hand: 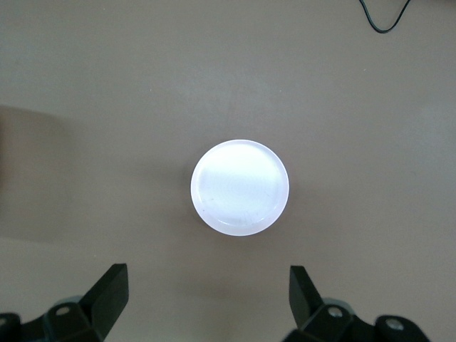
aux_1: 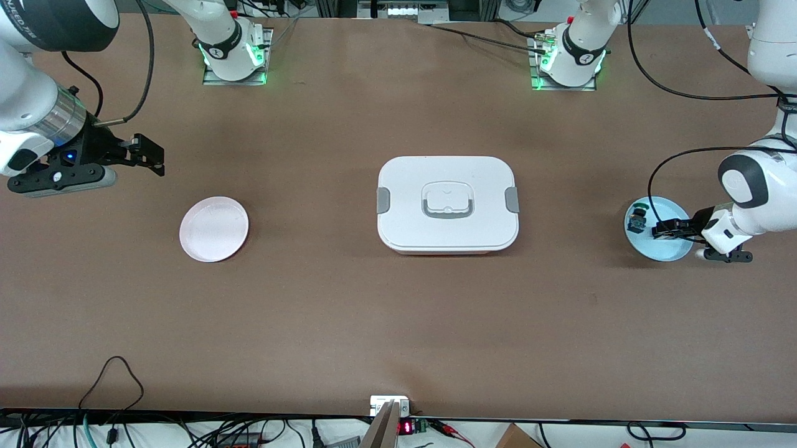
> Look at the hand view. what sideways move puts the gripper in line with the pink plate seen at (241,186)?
For the pink plate seen at (241,186): 3.6 cm right.
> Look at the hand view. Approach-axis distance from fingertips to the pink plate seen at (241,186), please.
Approx. 36.4 cm.
